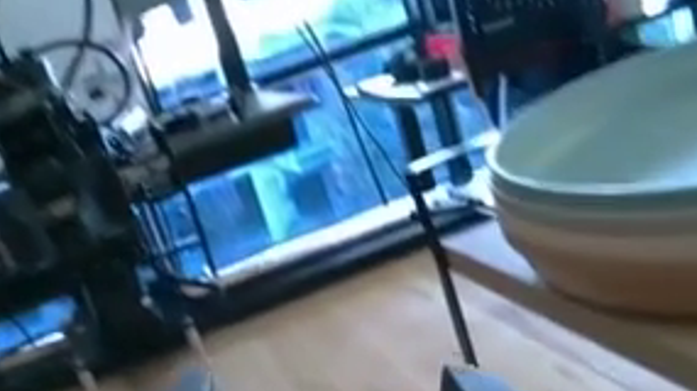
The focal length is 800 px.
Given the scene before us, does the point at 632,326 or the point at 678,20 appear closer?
the point at 632,326

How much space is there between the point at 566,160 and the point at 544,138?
12 millimetres

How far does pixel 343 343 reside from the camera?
0.645 meters

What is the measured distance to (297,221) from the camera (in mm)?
3682

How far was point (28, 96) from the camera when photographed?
56.7 cm

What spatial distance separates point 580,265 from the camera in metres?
0.233

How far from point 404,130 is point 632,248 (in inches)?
105.78

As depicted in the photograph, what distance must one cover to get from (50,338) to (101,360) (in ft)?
0.531

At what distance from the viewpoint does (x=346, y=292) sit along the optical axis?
77.0 cm

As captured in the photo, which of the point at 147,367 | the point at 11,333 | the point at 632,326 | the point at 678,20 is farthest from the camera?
the point at 678,20

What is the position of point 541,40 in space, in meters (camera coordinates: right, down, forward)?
(0.581, -0.469, 2.571)

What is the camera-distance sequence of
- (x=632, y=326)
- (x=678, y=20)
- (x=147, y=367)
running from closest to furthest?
(x=632, y=326) → (x=147, y=367) → (x=678, y=20)

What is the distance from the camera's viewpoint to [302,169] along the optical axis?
366.2 centimetres

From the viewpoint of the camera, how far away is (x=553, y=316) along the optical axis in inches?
10.58

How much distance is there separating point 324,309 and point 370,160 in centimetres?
294.7

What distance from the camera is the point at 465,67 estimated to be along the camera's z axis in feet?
8.357

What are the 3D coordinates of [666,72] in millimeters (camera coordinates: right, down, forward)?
(130, -50, 350)

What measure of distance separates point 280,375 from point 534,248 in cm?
40.6

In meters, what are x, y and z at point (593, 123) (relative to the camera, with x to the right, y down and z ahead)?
(0.098, -0.028, 0.341)

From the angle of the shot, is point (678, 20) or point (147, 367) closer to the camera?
point (147, 367)

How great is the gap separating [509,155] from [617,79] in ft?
0.233

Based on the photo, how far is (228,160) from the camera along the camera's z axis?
3.630 ft
